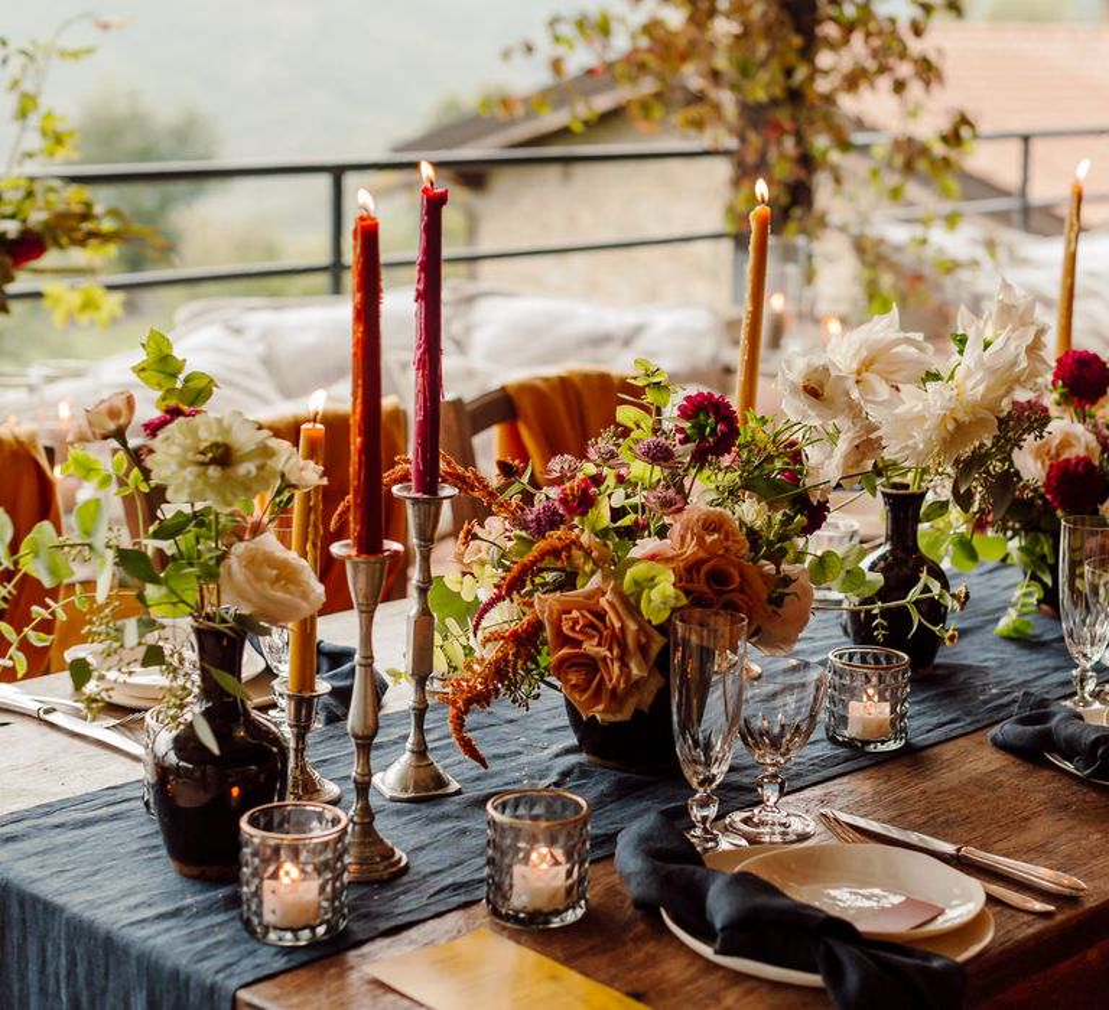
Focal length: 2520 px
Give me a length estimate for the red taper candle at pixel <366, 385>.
0.26 meters

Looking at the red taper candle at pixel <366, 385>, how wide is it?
0.02 meters

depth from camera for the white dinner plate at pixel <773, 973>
1.75 meters

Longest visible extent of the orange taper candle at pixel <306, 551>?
0.23 meters

